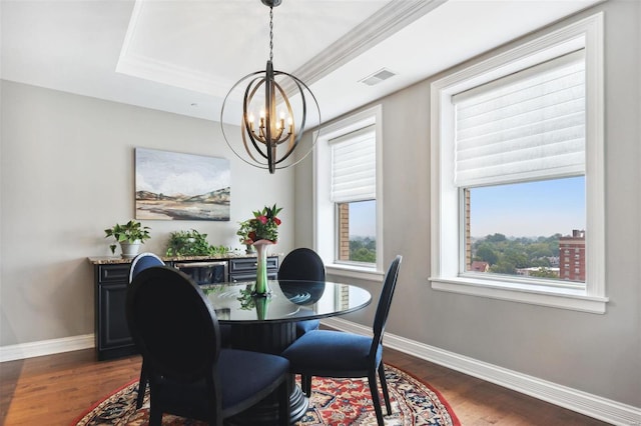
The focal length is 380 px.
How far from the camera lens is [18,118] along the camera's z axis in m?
3.53

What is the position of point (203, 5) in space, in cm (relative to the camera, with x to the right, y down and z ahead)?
(-81, -145, 262)

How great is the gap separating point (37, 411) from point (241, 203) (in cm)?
294

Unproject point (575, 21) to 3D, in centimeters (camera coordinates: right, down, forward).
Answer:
(165, -124, 243)

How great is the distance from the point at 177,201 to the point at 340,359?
9.90 feet

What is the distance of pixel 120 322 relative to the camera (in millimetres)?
3506

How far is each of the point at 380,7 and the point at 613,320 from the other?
251cm

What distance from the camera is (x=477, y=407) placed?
8.01 feet

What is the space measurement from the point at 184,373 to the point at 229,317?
13.6 inches

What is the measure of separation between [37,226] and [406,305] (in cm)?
361

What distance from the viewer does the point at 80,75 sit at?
3.38 m

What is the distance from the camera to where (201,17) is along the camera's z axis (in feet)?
9.07

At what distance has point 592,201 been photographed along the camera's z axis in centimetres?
234

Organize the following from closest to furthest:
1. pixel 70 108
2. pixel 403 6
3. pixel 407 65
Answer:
pixel 403 6, pixel 407 65, pixel 70 108

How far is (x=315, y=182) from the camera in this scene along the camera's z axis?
4977mm

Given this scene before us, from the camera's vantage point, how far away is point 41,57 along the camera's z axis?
10.00ft

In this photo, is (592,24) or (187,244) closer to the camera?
(592,24)

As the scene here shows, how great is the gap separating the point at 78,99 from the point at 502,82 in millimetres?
4005

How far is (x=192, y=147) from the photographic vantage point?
451 centimetres

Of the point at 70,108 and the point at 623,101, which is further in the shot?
the point at 70,108

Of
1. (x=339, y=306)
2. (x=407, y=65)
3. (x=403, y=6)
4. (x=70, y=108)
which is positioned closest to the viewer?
(x=339, y=306)

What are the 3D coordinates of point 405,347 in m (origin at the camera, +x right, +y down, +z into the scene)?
(0.81, 1.28, 3.57)
